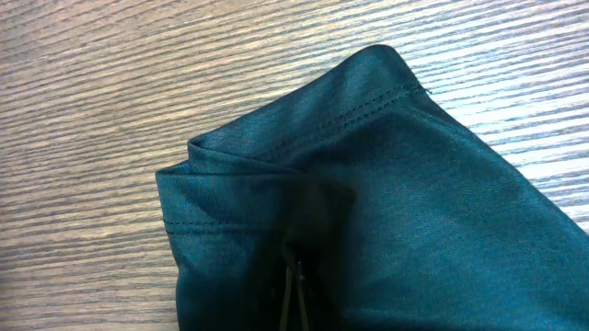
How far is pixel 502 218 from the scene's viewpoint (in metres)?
0.09

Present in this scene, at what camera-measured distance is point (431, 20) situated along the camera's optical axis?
0.341 ft

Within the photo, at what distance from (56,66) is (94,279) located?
0.309ft

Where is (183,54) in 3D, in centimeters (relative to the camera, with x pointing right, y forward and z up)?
(-4.6, 12.1, 4.5)

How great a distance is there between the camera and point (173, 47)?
12.2 centimetres

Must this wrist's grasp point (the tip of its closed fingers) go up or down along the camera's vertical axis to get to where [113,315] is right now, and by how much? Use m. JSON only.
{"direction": "down", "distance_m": 0.024}

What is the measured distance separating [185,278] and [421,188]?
8.9 cm

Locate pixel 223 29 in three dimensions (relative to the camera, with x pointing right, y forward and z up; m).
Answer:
(-0.029, 0.119, 0.055)

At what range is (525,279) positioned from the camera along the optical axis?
0.09m

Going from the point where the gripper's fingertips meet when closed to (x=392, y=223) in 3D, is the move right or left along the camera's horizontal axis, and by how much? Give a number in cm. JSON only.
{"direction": "right", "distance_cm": 3.3}

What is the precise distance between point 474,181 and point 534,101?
33 millimetres

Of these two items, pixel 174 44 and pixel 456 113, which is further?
pixel 174 44

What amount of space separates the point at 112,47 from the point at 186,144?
0.06 m

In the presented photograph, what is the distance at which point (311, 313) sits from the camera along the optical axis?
60 mm

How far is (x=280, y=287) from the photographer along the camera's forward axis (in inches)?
2.88

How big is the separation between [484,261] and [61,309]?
0.516 feet

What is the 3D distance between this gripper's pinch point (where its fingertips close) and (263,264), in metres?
0.01

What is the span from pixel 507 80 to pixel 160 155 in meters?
0.13

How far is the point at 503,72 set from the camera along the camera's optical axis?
98mm

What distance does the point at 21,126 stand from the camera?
0.13m

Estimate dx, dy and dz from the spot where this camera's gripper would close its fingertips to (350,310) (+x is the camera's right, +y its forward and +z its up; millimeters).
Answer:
(19, 4, -14)

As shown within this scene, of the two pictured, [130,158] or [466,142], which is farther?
[130,158]

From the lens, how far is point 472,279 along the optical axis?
0.304 ft

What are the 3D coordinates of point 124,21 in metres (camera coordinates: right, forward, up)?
(-0.074, 0.128, 0.063)
